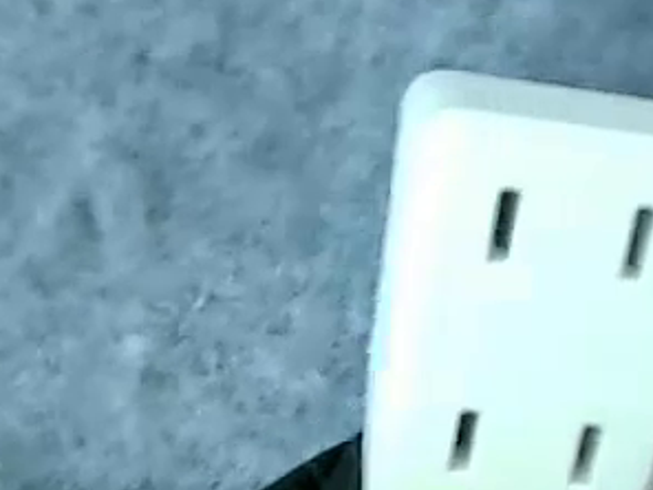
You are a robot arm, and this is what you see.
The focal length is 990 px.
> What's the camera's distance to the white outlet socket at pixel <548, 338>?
3.8 in
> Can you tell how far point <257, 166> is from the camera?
4.6 in
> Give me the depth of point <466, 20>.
4.3 in
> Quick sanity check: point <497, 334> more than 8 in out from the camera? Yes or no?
no
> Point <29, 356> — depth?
5.0 in
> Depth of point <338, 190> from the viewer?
4.6 in
